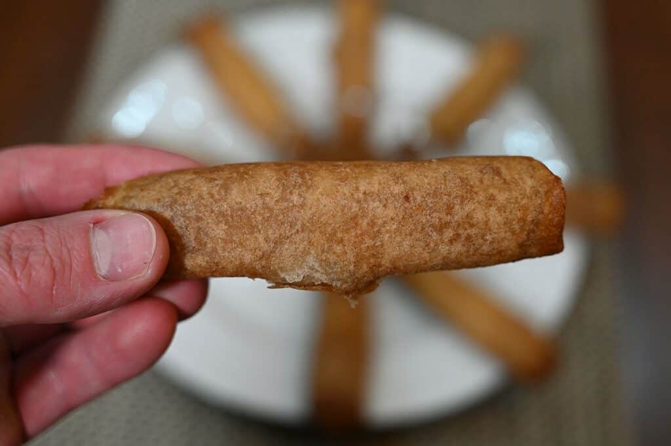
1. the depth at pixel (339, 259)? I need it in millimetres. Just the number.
214
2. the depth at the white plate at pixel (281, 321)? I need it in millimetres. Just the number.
368
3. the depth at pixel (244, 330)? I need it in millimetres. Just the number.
356
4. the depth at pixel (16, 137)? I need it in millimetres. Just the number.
434
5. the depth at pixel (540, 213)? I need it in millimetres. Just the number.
216
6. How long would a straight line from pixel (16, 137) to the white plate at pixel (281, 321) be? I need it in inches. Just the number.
7.3
